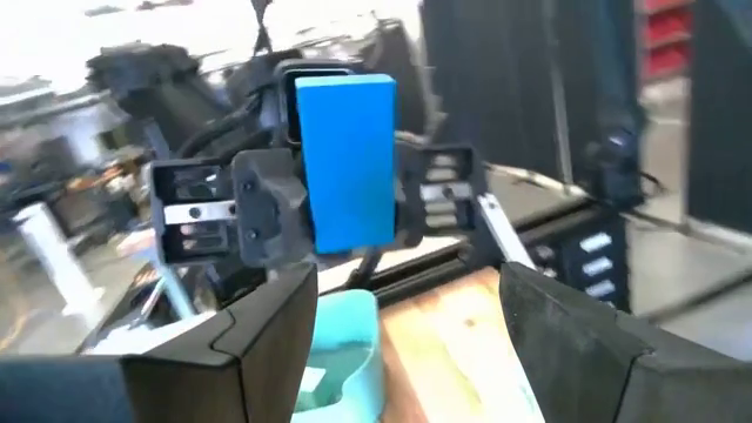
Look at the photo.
sideways offset of the blue block at (346, 103) from fingertips	Left: 21mm.
the blue block at (346, 103) up/down offset (gripper frame)	Up: 47mm.
gripper advance to level with the blue block at (346, 103)	30mm.
